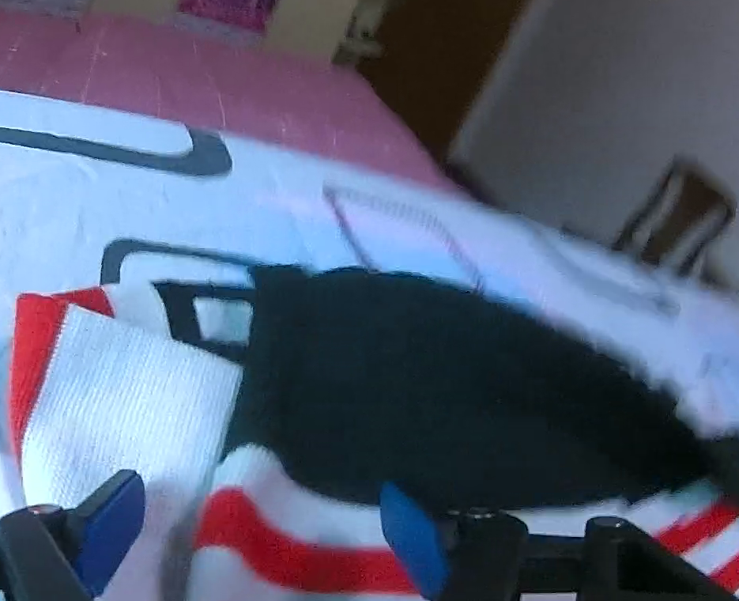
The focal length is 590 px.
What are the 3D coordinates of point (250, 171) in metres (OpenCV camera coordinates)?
(-0.078, -0.088, 0.385)

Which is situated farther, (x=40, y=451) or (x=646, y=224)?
(x=646, y=224)

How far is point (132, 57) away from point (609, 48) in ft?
8.265

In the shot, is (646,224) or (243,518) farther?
(646,224)

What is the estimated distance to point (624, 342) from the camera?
0.475 meters

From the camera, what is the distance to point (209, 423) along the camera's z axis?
0.584 ft

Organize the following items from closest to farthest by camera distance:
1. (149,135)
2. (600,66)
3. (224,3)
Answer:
(149,135) → (224,3) → (600,66)

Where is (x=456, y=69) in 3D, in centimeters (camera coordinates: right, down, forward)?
(54.7, -135.2, 327.1)

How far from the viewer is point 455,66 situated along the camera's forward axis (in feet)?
10.657

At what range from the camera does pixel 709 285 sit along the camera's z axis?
218.2 cm

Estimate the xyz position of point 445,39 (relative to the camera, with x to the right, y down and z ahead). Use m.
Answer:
(0.474, -1.476, 3.112)

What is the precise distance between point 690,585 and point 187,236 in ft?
0.866

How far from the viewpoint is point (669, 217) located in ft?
7.956

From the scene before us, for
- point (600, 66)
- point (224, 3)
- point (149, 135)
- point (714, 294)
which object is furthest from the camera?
point (600, 66)

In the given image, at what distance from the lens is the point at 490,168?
3465 mm

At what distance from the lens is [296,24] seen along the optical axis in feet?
7.872

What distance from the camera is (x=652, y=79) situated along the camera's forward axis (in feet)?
8.412

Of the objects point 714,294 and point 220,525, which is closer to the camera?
point 220,525

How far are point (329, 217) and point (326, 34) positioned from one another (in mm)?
2409

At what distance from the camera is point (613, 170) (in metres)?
2.747

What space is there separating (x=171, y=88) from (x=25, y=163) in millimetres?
1038

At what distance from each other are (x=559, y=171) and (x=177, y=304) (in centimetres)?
310.5

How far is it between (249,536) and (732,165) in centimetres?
273.7
